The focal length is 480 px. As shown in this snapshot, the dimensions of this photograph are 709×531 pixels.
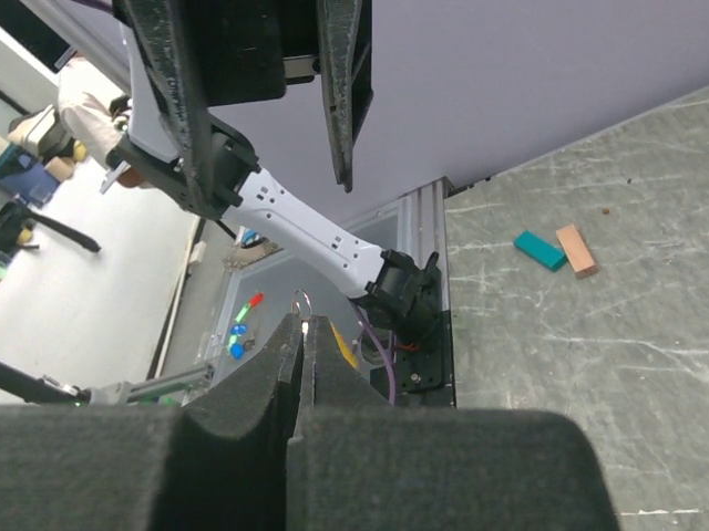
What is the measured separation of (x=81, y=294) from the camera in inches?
96.58

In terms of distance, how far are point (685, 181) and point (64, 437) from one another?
72.1 cm

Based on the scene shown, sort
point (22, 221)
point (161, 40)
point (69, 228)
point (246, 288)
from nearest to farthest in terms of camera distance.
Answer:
point (161, 40)
point (246, 288)
point (22, 221)
point (69, 228)

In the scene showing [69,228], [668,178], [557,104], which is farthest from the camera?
[69,228]

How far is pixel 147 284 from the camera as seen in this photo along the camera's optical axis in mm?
2810

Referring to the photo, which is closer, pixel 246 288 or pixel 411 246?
pixel 411 246

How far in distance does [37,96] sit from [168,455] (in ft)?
11.69

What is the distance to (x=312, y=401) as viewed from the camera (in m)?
0.08

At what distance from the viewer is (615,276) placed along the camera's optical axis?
0.59m

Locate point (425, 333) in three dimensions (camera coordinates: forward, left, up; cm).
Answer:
(67.5, -9.8, -9.5)

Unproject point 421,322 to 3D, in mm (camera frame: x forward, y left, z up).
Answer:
(662, -90, -78)

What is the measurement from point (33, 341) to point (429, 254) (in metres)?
2.19

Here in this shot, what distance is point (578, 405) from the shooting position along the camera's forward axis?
52.8 centimetres

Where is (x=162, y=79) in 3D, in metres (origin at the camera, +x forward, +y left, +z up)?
(0.168, 0.070, 0.067)

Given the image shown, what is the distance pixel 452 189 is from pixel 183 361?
207.5 cm

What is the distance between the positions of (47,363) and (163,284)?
83.8 cm

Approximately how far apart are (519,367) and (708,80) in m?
0.49

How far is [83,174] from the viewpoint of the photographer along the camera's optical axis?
9.018ft

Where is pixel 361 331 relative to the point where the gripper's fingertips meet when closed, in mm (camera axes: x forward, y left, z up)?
(624, -25, -87)

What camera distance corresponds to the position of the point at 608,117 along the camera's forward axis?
0.75 meters

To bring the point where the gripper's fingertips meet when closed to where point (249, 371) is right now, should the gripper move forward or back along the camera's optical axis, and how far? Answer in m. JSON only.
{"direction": "back", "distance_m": 0.053}

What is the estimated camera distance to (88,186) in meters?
2.73

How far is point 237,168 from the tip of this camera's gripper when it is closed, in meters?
0.42

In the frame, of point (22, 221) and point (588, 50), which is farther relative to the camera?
point (22, 221)

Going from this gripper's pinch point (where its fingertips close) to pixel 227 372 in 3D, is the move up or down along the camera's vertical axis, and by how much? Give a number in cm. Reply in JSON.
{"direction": "down", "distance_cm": 18.9}

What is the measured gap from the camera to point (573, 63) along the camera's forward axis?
27.19 inches

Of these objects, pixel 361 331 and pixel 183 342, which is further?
pixel 183 342
